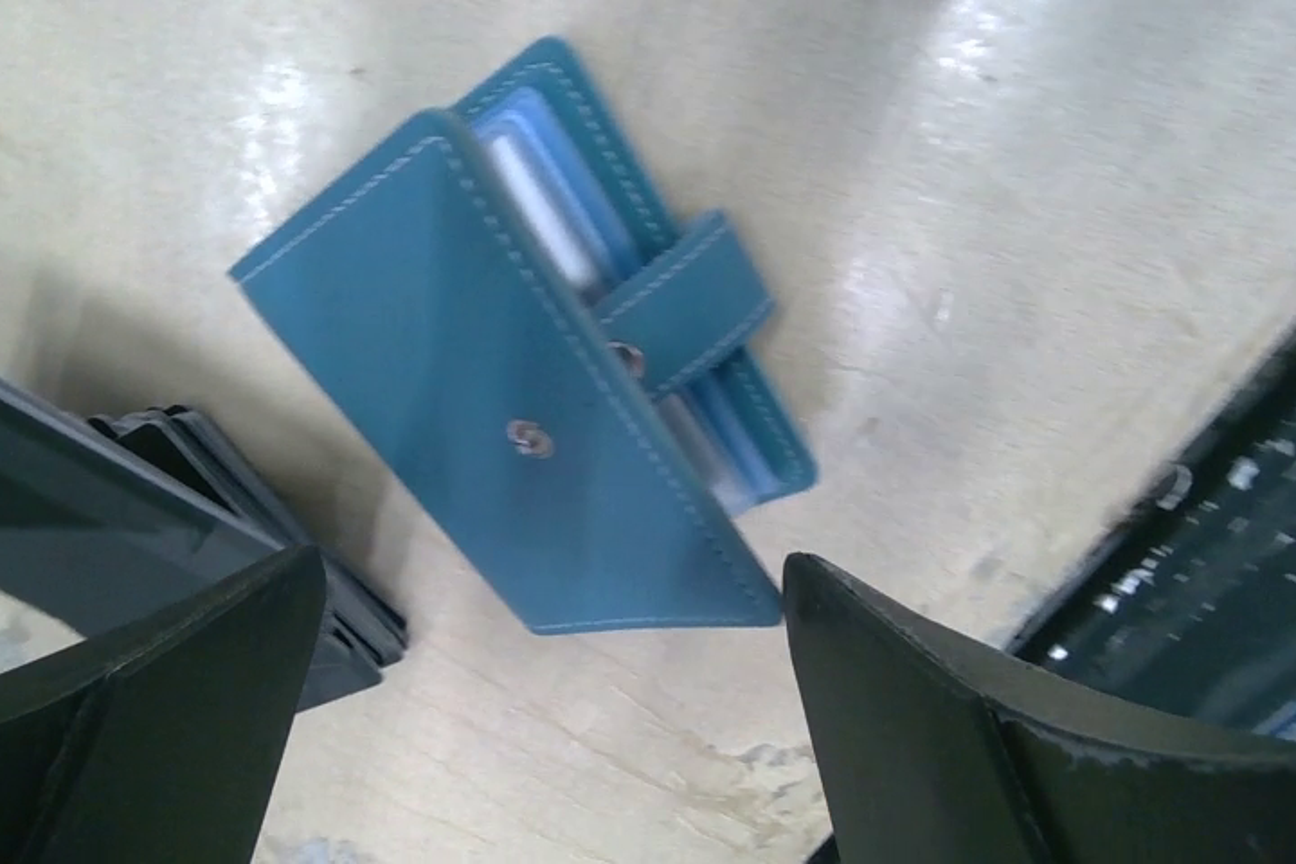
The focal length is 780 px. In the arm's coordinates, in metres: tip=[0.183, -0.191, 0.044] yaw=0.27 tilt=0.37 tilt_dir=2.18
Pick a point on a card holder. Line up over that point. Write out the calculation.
Card holder: pixel (497, 382)
Going straight down, the gripper lands at: (552, 557)
Gap right in the image: about -0.008 m
Gap up in the image: about 0.039 m
Image right, in the arm's axes = (cos(yaw), sin(yaw)) = (cos(0.27), sin(0.27)) = (0.964, 0.267)
Image up, in the arm's axes = (-sin(yaw), cos(yaw)) = (-0.267, 0.964)
Move = gap right * image right + gap up * image up = -0.008 * (0.964, 0.267) + 0.039 * (-0.267, 0.964) = (-0.018, 0.035) m
New position = tip + move = (0.183, -0.191) + (-0.018, 0.035) = (0.165, -0.156) m
Length of the move = sqrt((-0.018)^2 + 0.035^2) = 0.039 m
Lined up already (within 0.02 m)? 0.039 >= 0.02, so no
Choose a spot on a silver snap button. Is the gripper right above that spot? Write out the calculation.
Silver snap button: pixel (533, 445)
Going straight down, the gripper lands at: (552, 557)
Gap right in the image: about -0.002 m
Gap up in the image: about 0.027 m
Image right, in the arm's axes = (cos(yaw), sin(yaw)) = (cos(0.27), sin(0.27)) = (0.964, 0.267)
Image up, in the arm's axes = (-sin(yaw), cos(yaw)) = (-0.267, 0.964)
Move = gap right * image right + gap up * image up = -0.002 * (0.964, 0.267) + 0.027 * (-0.267, 0.964) = (-0.009, 0.025) m
New position = tip + move = (0.183, -0.191) + (-0.009, 0.025) = (0.174, -0.166) m
Length of the move = sqrt((-0.009)^2 + 0.025^2) = 0.027 m
Lined up (within 0.02 m)? 0.027 >= 0.02, so no
